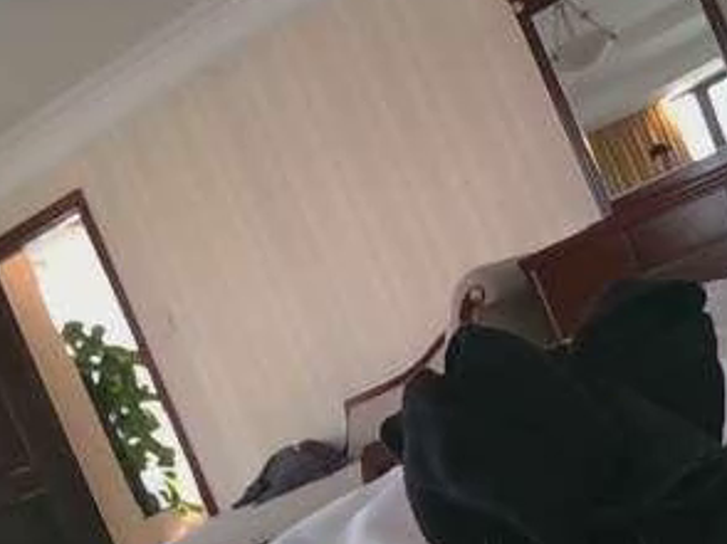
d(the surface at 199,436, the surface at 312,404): 0.66 m
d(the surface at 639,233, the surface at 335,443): 1.81 m
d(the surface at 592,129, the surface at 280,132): 1.40 m
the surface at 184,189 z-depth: 4.64 m
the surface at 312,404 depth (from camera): 4.43 m
